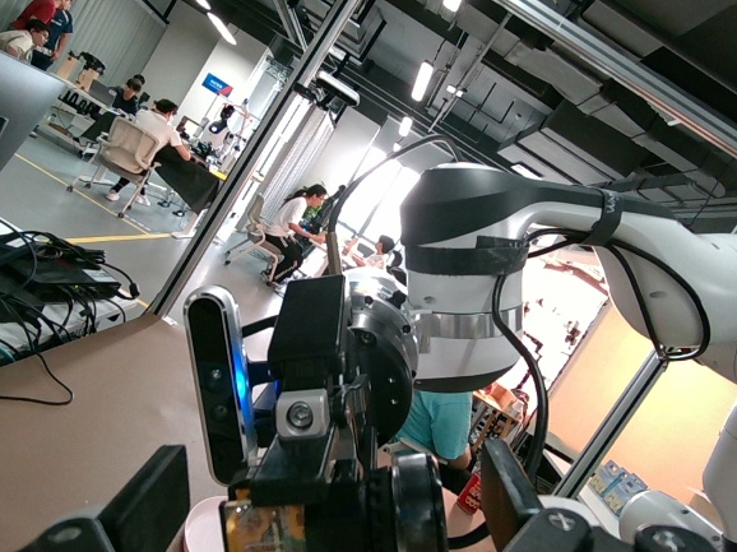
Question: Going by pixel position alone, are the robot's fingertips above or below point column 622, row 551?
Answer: above

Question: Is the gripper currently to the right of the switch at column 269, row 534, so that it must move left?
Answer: yes

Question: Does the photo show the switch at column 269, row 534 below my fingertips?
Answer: yes

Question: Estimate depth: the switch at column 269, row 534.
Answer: 0.158 meters

